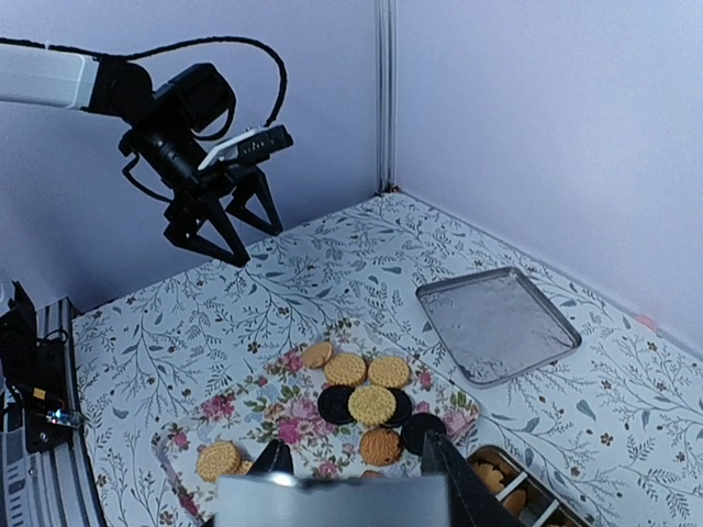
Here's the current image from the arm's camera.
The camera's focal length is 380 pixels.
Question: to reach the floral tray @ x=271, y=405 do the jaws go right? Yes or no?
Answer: No.

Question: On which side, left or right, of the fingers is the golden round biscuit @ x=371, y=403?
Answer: right

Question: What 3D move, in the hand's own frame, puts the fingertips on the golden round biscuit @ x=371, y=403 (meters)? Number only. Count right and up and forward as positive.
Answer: 0.02, -0.20, 0.20

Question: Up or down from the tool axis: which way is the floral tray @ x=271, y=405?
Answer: down

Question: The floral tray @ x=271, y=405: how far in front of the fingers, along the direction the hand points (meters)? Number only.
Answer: 0.22

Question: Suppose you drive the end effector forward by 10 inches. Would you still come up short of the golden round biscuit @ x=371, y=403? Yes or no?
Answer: No.

